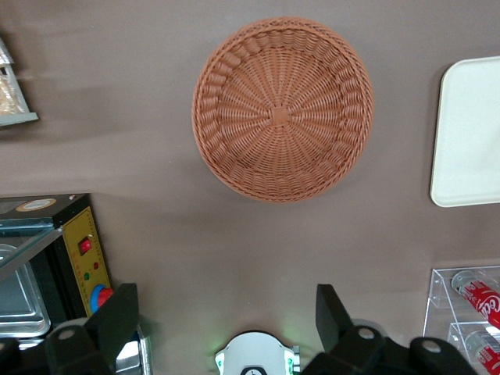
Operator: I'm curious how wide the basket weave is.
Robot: 287 millimetres
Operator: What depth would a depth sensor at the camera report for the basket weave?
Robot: 523 millimetres
